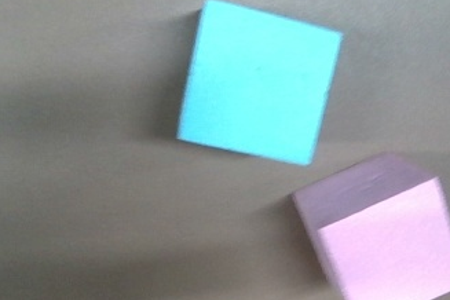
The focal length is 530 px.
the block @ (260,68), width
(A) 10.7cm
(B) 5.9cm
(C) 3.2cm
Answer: (B)
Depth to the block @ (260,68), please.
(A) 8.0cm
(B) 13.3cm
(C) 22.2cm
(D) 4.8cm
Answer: (C)
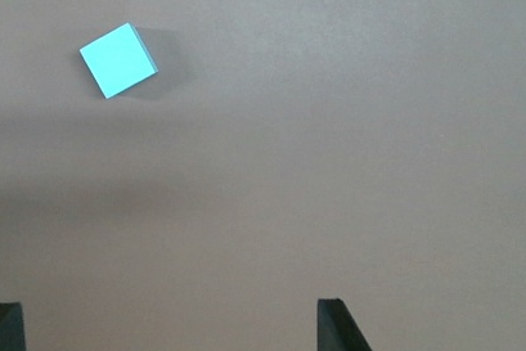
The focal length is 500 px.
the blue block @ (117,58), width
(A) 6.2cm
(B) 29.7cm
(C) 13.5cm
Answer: (A)
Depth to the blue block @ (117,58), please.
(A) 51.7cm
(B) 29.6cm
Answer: (A)
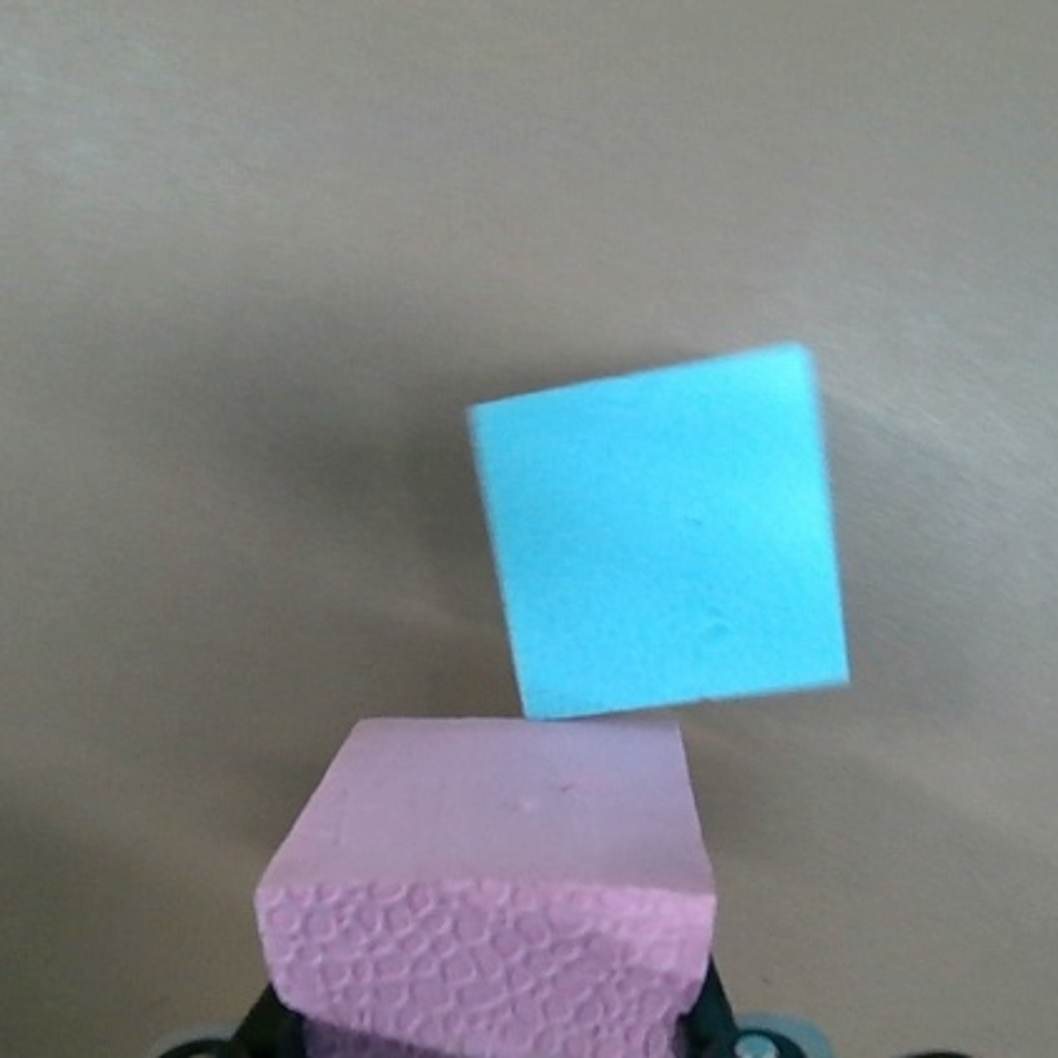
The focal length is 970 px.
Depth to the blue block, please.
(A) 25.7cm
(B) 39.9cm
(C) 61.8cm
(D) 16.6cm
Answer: (D)
